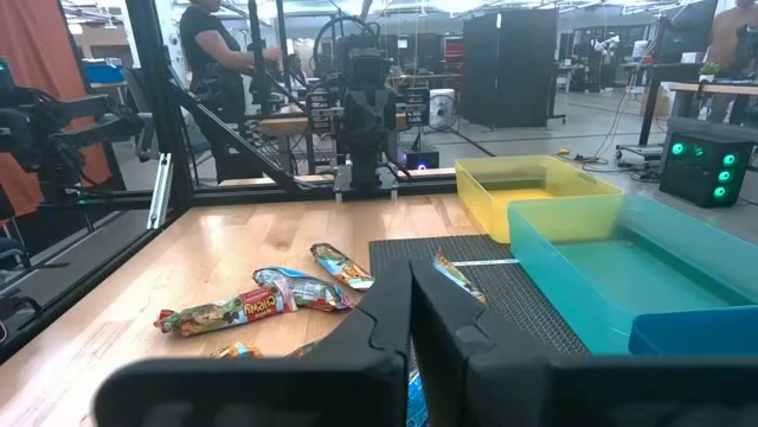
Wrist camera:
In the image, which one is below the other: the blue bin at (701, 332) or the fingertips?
The blue bin at (701, 332).
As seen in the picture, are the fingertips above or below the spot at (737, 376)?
Above.
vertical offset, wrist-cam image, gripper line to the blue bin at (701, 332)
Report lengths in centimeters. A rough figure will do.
Down 12 cm.
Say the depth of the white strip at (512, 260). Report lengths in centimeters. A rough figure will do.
50 cm.
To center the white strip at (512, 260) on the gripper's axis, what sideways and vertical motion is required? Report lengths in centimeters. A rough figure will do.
Right 16 cm / down 18 cm.
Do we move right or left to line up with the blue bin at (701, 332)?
Right.
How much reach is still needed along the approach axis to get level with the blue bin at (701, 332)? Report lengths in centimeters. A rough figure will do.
13 cm.
